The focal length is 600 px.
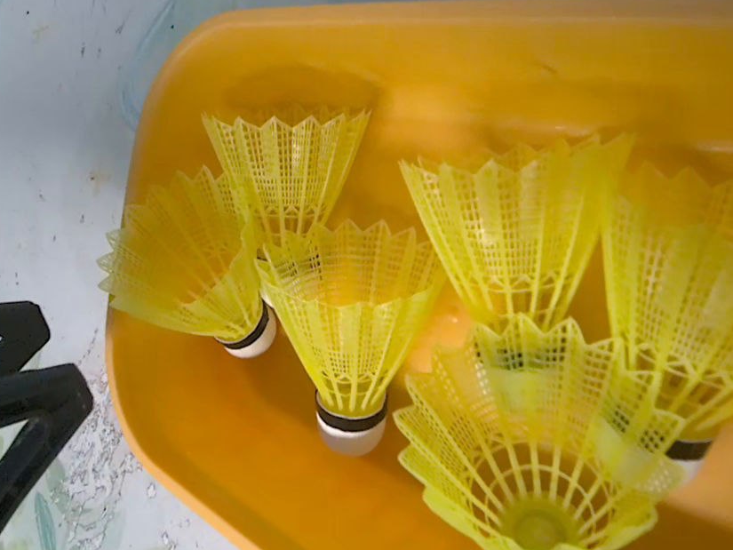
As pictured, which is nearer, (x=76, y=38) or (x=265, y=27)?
(x=265, y=27)

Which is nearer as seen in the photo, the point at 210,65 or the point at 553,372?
the point at 553,372

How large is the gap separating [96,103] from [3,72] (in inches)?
5.66

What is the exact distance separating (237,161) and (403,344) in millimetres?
89

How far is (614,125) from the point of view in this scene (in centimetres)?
19.5

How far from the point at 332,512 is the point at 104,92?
285mm

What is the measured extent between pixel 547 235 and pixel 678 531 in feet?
0.30

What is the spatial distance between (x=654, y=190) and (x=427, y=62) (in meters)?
0.08

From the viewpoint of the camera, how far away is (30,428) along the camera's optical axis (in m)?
0.15

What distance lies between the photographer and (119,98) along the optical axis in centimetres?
35.4

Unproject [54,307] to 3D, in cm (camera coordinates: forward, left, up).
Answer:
(39.0, 21.8, -2.2)

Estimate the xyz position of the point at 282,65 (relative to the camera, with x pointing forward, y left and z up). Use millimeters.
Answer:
(224, 33, 74)

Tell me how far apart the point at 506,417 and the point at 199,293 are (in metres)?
0.12

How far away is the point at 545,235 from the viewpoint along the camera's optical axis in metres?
0.17

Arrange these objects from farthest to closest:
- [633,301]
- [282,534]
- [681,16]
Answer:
[282,534], [633,301], [681,16]

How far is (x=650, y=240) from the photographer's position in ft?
0.51

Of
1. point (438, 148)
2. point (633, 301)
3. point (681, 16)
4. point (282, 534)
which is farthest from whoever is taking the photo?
point (438, 148)

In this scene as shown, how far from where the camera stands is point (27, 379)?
152mm

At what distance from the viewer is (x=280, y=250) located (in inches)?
8.41

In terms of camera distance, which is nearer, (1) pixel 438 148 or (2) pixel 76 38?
(1) pixel 438 148

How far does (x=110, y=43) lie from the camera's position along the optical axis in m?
0.36

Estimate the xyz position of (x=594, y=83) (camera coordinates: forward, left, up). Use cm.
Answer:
(17.7, -6.2, 5.0)

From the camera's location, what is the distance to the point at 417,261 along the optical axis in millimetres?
210
